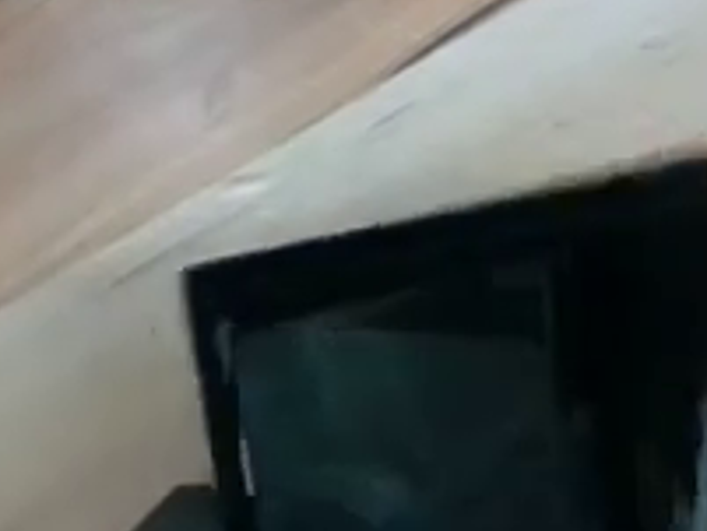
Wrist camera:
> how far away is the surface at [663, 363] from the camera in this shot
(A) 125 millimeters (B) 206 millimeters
A
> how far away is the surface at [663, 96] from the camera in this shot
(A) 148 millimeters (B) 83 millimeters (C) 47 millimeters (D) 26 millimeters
A
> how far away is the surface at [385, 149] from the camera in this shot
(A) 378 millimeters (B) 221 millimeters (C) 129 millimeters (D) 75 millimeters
C
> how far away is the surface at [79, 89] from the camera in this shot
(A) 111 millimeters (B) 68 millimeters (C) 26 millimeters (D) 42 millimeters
A
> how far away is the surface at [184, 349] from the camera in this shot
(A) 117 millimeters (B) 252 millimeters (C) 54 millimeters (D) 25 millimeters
A
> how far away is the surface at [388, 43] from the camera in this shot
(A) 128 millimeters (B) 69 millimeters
A
